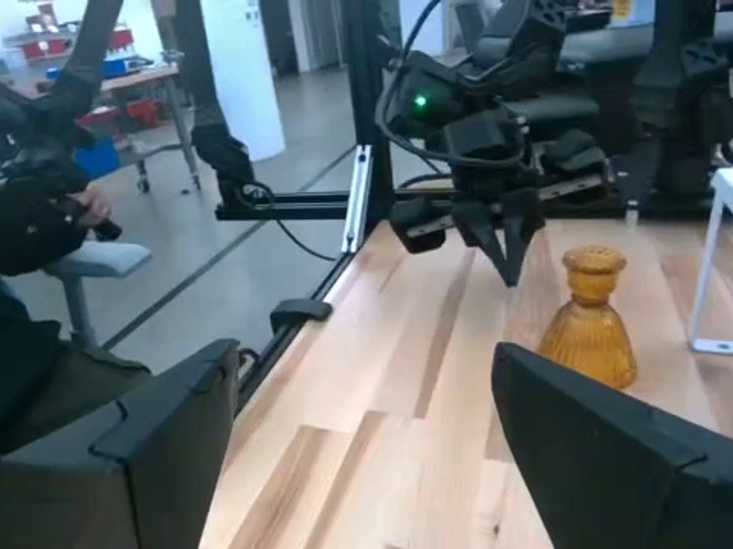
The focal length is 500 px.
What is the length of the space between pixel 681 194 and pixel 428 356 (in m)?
0.388

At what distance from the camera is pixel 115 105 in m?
3.488

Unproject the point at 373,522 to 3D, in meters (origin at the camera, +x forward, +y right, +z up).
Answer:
(0.288, 0.004, -0.144)

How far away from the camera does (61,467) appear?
4.7 cm

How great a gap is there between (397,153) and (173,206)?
3202 mm

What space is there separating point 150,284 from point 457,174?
2401mm

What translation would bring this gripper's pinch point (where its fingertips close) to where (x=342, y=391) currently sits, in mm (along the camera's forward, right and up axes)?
(284, -19, -73)

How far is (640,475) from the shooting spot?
67 millimetres

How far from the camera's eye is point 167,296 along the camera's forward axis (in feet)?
7.725

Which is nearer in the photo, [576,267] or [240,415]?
[576,267]

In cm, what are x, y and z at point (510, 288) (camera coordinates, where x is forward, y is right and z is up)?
(50.4, 14.0, -1.4)

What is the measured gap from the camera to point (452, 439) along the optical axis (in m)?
0.339

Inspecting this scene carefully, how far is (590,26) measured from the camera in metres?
1.221

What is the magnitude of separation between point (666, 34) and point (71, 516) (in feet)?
2.158

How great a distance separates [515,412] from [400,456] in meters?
0.251

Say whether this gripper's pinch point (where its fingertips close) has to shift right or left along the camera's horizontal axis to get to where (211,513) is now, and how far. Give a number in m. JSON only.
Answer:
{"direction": "left", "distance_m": 0.097}

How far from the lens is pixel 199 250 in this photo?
9.320 ft

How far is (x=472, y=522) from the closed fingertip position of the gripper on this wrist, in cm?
22.0

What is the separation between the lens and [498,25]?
47.3 centimetres

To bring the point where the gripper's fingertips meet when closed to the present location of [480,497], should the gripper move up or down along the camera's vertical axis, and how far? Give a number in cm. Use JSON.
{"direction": "down", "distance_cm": 11.2}

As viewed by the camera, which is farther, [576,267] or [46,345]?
[46,345]

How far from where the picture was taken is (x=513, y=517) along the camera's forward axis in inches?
11.19

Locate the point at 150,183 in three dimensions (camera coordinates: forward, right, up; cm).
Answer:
(395.2, -178.4, 75.0)

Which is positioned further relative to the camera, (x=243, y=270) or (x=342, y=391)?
(x=243, y=270)

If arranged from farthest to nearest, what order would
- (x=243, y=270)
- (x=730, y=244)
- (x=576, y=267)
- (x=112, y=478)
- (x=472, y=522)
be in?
(x=243, y=270)
(x=730, y=244)
(x=576, y=267)
(x=472, y=522)
(x=112, y=478)

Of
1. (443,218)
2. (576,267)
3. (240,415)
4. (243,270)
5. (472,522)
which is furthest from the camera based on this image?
(243,270)

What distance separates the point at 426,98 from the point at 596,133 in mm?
645
